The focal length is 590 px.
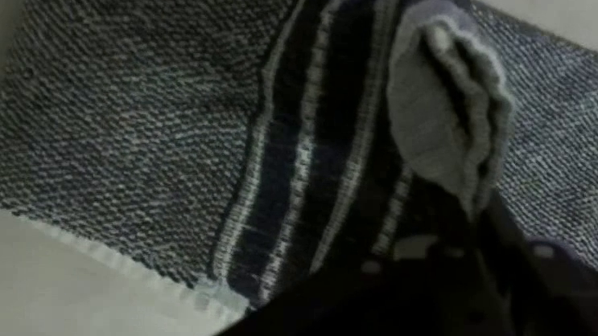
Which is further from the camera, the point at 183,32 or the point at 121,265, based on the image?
the point at 121,265

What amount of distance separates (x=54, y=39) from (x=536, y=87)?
0.227m

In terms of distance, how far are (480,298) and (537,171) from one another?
0.222 m

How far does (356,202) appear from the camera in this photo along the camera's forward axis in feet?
0.893

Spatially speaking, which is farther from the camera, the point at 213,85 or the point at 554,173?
the point at 554,173

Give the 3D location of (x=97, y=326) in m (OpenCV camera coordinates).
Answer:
(-0.098, 0.079, 0.307)

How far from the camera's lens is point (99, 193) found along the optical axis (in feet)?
0.906

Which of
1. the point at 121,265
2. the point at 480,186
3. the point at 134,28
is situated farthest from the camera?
the point at 121,265

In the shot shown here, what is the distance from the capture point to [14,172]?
277 millimetres

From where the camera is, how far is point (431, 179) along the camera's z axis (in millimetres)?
169

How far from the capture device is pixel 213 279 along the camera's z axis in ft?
0.948

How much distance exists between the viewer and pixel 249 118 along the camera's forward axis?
0.908ft

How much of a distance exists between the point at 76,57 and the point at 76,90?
1.4 cm

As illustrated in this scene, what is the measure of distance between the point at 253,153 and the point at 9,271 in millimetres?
128

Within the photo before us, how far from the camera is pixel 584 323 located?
3.62 inches

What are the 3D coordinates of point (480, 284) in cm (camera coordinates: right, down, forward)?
(3.4, 2.2, 10.8)

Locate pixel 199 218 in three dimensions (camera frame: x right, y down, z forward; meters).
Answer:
(-0.045, 0.023, 0.281)

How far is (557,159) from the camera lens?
301 millimetres

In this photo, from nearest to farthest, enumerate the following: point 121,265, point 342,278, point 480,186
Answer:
point 342,278
point 480,186
point 121,265

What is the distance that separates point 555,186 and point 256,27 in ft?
0.579

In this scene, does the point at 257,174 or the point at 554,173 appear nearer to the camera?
the point at 257,174

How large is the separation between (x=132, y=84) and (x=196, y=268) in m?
0.089

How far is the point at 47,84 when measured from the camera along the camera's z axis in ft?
0.875
